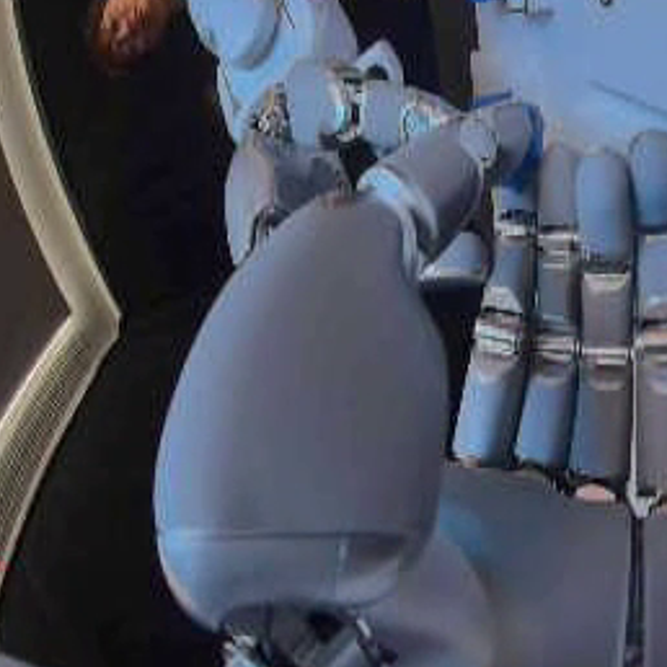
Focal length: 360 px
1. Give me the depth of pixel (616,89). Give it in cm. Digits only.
10.6
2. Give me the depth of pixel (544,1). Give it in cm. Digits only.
14.0
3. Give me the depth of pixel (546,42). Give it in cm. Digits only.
16.0
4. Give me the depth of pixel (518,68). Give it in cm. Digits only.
21.2
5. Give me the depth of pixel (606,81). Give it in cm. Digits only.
11.2
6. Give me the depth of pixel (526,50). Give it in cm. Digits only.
19.1
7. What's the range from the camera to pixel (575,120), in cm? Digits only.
15.5
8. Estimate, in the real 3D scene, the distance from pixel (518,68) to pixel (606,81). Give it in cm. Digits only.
12.2
